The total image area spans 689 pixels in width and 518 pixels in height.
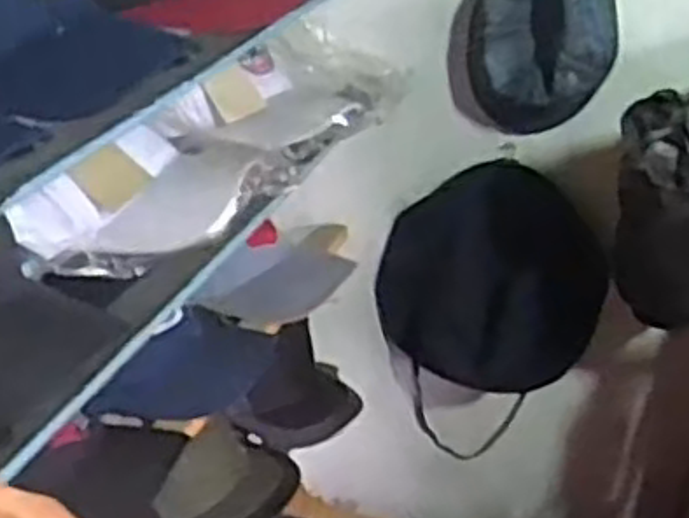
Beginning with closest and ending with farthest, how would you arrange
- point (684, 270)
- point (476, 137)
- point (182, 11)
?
point (182, 11) → point (684, 270) → point (476, 137)

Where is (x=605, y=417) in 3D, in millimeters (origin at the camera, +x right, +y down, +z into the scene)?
(325, 196, 1282)

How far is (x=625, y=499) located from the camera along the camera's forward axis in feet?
4.39

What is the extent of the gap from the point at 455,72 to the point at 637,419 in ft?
1.56

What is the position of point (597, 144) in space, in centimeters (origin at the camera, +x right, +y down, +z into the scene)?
(27.4, -12.3, 114.4)

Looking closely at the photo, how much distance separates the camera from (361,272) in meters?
1.31

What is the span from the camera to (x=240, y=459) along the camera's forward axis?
3.863 ft

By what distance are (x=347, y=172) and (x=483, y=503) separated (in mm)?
491

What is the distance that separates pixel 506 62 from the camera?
42.64 inches

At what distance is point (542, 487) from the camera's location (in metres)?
1.36

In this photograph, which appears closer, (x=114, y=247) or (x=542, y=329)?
(x=114, y=247)

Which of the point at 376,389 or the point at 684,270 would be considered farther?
the point at 376,389

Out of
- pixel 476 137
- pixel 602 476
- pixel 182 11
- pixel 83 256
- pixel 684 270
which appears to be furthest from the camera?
pixel 602 476

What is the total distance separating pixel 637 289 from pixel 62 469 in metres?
0.57

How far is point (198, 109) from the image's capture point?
38.82 inches

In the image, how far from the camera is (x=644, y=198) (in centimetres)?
93.8

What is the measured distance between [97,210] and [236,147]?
196mm

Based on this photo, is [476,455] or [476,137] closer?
[476,137]

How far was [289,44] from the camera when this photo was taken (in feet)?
3.52

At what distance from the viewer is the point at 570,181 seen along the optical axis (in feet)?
3.84

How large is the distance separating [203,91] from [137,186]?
0.664 ft

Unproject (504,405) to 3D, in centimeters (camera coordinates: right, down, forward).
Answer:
(20.1, 18.3, 130.0)

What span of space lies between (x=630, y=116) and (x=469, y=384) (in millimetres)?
465
